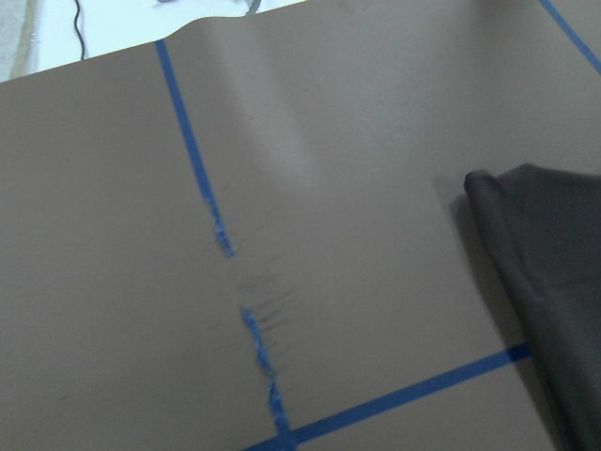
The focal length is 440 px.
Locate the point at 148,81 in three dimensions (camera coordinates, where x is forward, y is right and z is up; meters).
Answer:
(0.436, -0.152, 0.147)

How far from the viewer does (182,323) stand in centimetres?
33.8

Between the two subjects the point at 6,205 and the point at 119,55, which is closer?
the point at 6,205

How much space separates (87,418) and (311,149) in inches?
10.92

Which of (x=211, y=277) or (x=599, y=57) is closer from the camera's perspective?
(x=211, y=277)

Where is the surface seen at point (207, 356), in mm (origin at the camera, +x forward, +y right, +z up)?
(327, -70, -96)

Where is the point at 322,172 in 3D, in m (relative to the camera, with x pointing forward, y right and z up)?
(0.388, 0.019, 0.049)

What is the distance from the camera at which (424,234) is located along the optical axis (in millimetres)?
361

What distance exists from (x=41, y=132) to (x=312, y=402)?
34.9 centimetres

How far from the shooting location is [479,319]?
1.086 feet

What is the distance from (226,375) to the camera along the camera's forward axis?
0.321 meters

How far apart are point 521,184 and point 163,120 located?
330mm

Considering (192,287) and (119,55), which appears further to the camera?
(119,55)

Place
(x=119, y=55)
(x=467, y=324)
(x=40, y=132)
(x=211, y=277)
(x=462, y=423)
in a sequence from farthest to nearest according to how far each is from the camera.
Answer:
(x=119, y=55) → (x=40, y=132) → (x=211, y=277) → (x=467, y=324) → (x=462, y=423)

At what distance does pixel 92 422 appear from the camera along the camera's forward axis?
1.024 feet

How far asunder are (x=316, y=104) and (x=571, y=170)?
23.5 cm

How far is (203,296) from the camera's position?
0.346m

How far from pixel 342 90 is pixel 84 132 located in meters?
0.249

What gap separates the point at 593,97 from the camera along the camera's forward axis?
41.2cm

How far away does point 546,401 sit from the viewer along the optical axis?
30.5 cm

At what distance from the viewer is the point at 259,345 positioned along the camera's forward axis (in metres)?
0.329

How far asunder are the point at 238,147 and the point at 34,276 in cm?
20.2

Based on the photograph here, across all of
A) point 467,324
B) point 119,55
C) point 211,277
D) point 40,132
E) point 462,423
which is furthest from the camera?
point 119,55
